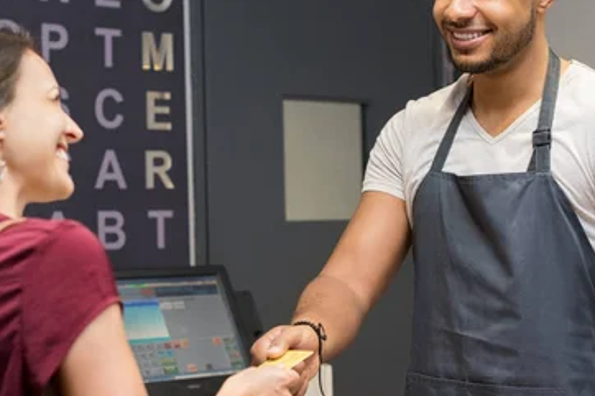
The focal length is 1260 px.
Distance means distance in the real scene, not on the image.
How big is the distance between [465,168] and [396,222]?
0.20m

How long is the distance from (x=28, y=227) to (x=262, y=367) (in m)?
0.46

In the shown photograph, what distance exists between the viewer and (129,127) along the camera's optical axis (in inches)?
139

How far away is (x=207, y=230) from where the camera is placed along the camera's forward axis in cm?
368

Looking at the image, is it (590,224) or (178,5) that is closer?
(590,224)

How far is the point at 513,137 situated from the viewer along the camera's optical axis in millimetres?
2276

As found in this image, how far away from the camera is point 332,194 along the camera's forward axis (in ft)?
13.4

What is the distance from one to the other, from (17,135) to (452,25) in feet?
3.28

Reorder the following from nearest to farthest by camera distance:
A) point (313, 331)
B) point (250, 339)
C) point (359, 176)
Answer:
point (313, 331) → point (250, 339) → point (359, 176)

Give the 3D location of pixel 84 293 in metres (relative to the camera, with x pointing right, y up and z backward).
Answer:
(-0.23, -0.10, -1.38)

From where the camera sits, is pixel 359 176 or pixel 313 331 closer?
pixel 313 331

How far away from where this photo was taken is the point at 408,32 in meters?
4.28

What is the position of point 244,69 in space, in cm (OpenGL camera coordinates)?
(-16, 39, -381)

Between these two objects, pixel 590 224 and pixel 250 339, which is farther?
pixel 250 339

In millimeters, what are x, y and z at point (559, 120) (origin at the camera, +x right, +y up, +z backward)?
(465, 137, -2232)

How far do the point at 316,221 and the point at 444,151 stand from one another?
5.50ft

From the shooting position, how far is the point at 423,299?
91.7 inches

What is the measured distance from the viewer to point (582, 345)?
2180 mm

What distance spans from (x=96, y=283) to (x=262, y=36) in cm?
255

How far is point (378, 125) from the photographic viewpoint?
4181 mm

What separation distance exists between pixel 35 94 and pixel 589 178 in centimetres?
105

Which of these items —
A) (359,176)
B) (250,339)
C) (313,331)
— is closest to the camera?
(313,331)

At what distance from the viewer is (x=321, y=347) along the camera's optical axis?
2.15 meters
